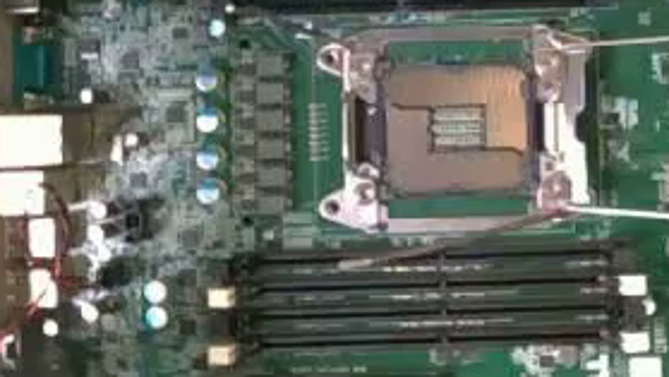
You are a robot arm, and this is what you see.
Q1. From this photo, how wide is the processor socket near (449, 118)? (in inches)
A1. roughly 3.4 in

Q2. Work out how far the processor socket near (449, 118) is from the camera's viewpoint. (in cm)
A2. 35.5 cm from the camera.

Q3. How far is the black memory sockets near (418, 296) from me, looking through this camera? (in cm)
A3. Approximately 35.2 cm.

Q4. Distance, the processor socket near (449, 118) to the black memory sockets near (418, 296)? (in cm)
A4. 6.7 cm or so.

